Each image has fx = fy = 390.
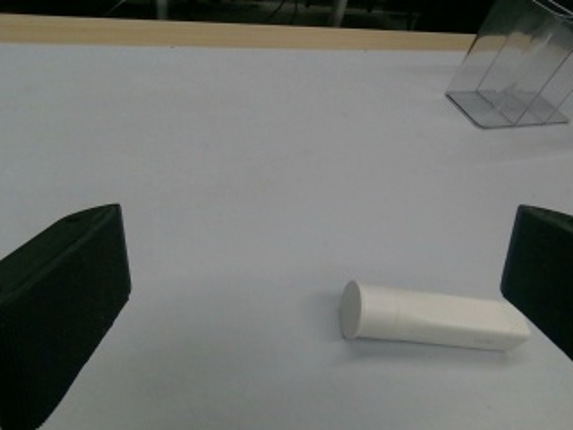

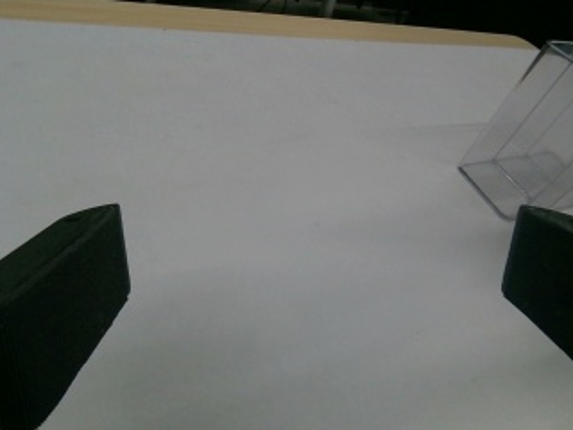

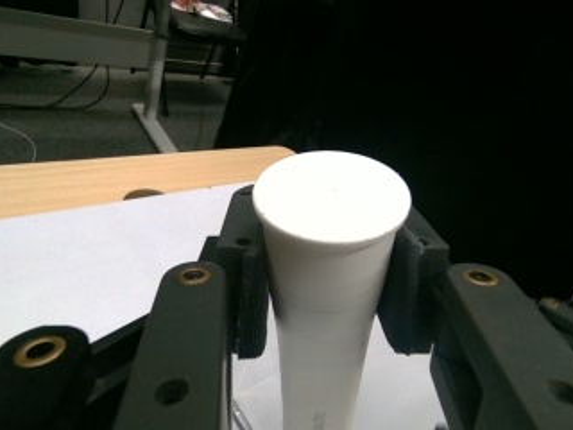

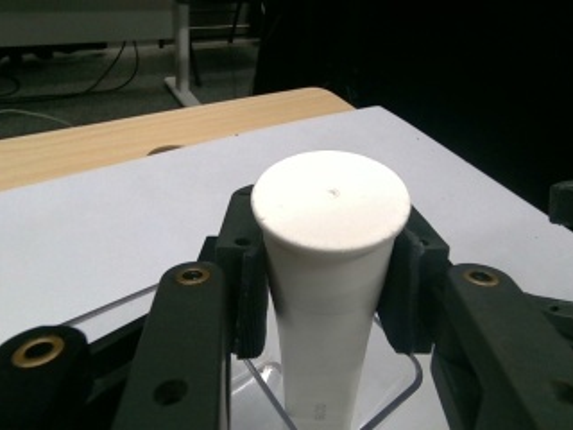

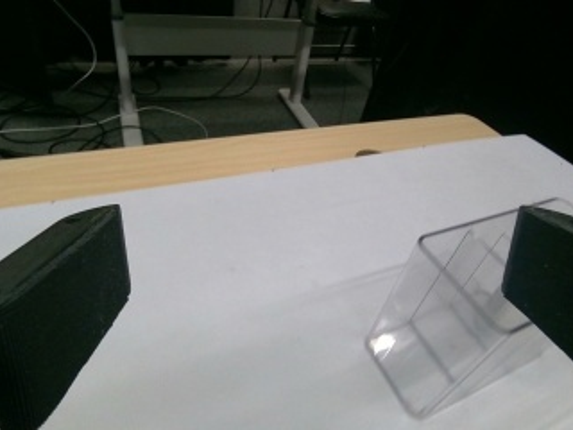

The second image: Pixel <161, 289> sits 18.3 cm from the camera.
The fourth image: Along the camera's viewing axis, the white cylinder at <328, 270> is 8.0 cm out.
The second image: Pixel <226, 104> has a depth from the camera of 29.1 cm.
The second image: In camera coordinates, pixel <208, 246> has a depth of 20.5 cm.
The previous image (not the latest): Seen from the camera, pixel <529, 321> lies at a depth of 6.3 cm.
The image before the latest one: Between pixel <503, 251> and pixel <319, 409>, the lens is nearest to pixel <319, 409>.
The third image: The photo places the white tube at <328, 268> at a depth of 8.1 cm.
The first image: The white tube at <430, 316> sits 18.4 cm from the camera.
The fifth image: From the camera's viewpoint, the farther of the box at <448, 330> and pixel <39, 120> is pixel <39, 120>.
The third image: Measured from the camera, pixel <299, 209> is 8.5 cm away.
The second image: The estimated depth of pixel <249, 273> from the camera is 20.0 cm.
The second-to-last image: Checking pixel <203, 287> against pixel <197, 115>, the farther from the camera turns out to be pixel <197, 115>.
